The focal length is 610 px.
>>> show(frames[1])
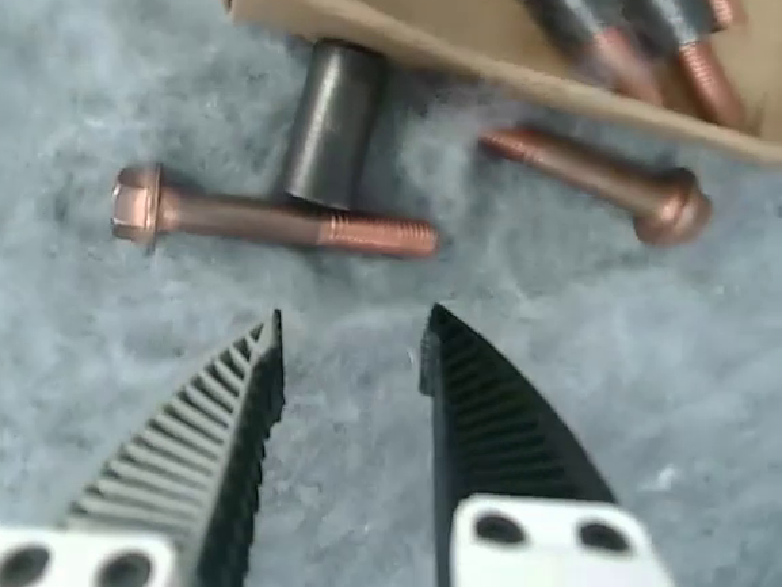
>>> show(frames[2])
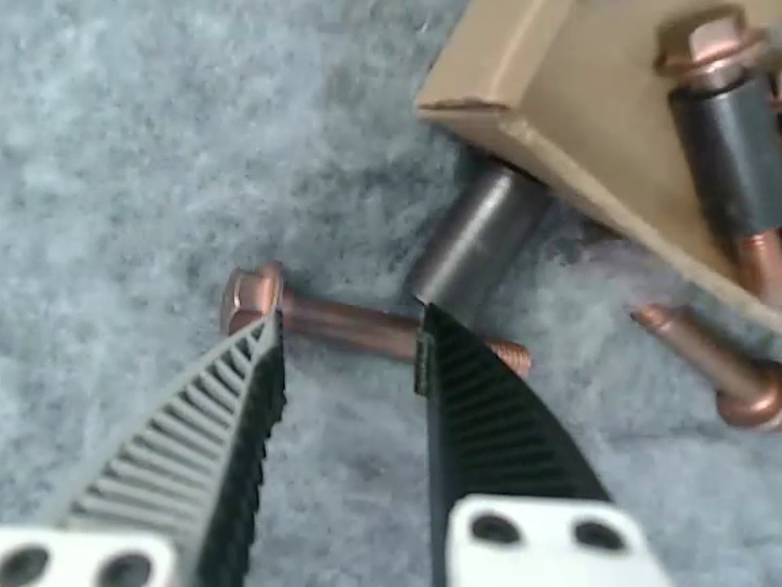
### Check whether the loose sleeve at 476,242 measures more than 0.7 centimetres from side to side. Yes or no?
yes

